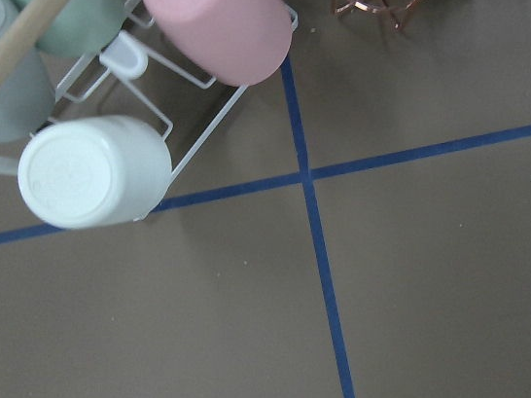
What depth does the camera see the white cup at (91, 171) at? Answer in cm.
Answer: About 25.6 cm
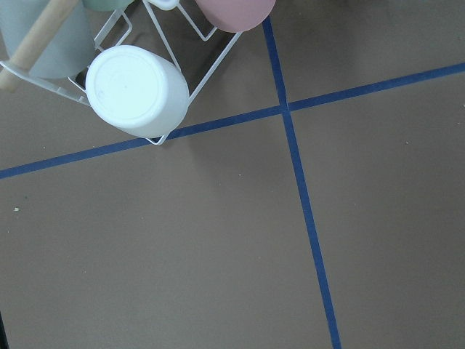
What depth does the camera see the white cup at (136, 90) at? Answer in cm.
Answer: About 23.1 cm
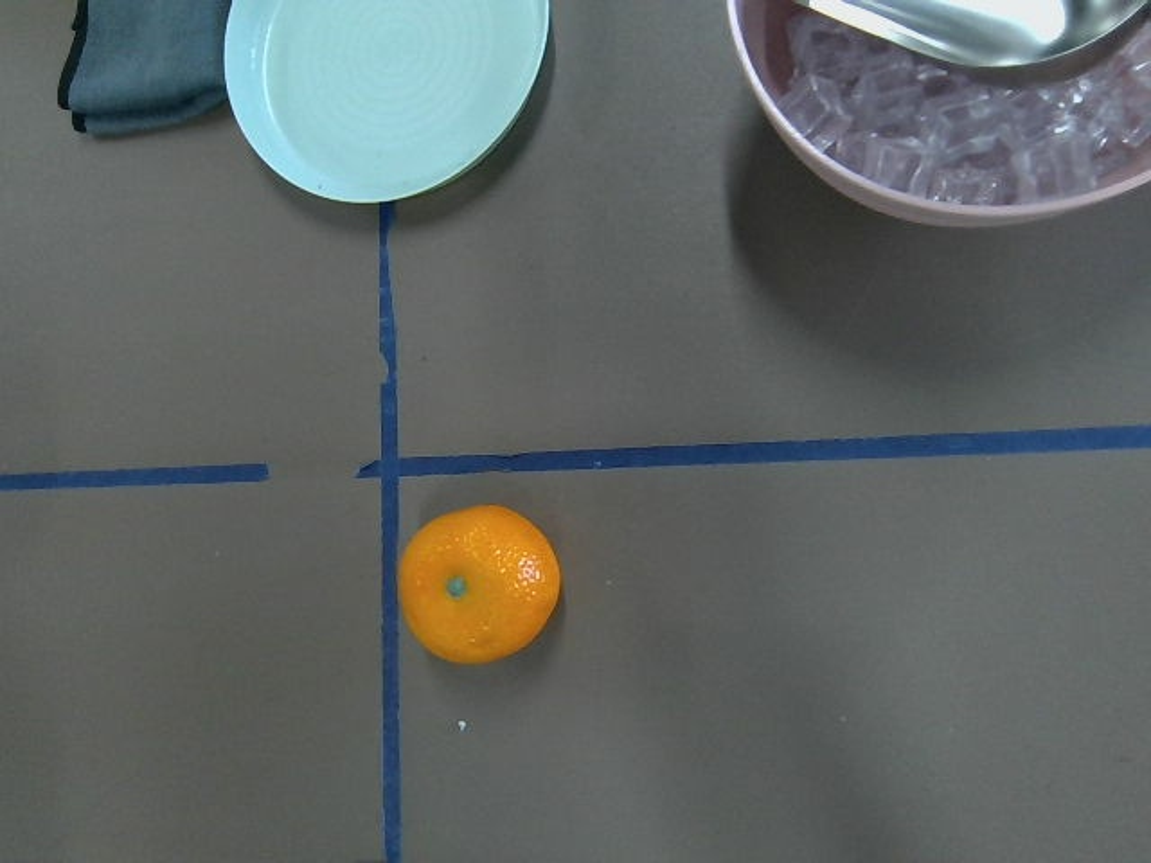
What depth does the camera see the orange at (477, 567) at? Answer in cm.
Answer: About 37.3 cm
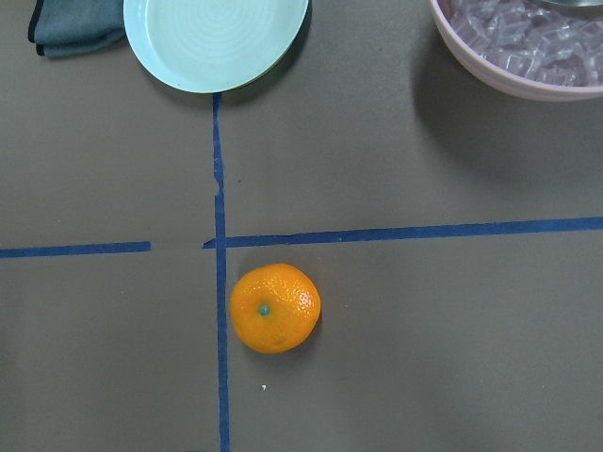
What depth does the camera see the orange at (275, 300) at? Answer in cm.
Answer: About 34.3 cm
